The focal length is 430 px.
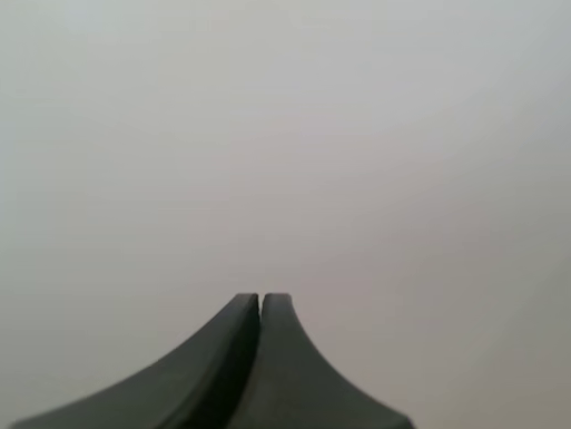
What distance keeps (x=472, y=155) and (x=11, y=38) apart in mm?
579

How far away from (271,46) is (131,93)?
0.18 meters

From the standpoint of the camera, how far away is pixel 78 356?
51.0 cm

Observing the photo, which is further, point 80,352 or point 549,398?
point 80,352

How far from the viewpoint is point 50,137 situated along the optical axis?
20.92 inches

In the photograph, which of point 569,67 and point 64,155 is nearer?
point 569,67

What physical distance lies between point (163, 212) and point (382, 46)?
0.32m

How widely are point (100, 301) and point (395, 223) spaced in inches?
13.68

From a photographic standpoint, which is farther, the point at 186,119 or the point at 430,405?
the point at 186,119

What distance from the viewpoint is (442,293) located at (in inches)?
18.09

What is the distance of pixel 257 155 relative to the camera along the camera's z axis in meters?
0.50

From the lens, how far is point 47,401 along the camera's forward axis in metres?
0.51

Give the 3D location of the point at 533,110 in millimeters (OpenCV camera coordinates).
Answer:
(274, -114, 458)

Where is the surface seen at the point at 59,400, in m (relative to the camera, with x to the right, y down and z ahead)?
(-0.258, 0.213, 0.511)

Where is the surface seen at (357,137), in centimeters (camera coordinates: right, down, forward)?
(8.2, -8.7, 48.3)

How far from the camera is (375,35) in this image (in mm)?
491

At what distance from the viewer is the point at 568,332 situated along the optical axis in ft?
1.44

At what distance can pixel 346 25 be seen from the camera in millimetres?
498

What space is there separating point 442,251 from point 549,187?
134 mm

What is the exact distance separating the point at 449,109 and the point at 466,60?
6.1 cm

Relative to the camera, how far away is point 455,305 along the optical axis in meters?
0.46
